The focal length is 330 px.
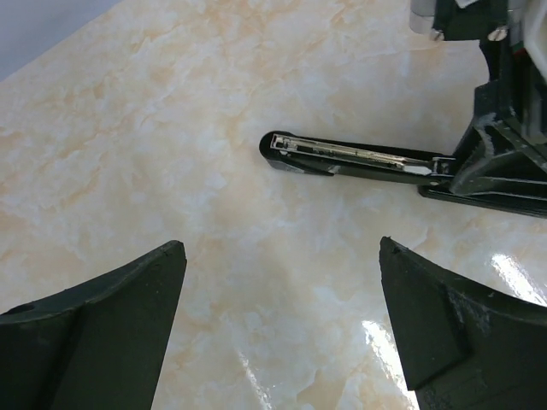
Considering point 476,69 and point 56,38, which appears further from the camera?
point 56,38

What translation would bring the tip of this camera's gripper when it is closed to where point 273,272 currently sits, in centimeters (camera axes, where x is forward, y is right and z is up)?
(14.2, -0.5, -3.9)

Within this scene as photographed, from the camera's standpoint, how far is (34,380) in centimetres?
6.3

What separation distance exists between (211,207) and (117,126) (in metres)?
0.141

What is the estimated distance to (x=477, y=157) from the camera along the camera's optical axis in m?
0.196

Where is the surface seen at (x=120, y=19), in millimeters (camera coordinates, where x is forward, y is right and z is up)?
(377, -180, 213)

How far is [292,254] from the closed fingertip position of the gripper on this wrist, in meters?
0.144

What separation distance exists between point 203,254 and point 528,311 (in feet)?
0.870

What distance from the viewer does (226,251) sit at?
302 mm

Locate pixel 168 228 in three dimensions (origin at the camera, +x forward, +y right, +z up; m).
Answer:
(0.317, -0.104, -0.022)

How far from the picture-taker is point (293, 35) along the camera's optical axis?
0.331m

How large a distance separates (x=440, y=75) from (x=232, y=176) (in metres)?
0.209

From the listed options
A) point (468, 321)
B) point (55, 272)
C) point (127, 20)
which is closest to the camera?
point (468, 321)

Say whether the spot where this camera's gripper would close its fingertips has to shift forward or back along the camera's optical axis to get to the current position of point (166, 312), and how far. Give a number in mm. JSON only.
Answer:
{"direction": "back", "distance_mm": 23}

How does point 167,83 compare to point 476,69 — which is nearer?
point 476,69

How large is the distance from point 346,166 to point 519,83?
0.449 ft

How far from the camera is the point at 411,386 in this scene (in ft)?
0.365

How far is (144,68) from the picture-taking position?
0.357 m

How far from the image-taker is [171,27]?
14.22 inches

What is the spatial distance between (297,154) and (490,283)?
7.20 inches

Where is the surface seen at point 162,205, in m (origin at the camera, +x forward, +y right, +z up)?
(0.323, -0.111, 0.000)

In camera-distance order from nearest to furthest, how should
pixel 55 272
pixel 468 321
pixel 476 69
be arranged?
pixel 468 321, pixel 476 69, pixel 55 272

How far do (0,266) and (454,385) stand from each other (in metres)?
0.424

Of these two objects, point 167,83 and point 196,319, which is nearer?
point 196,319

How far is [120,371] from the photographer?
0.092 m

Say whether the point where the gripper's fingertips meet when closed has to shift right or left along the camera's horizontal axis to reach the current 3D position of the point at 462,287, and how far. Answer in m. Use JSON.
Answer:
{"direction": "right", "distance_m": 0.049}

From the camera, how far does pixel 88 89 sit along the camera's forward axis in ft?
1.203
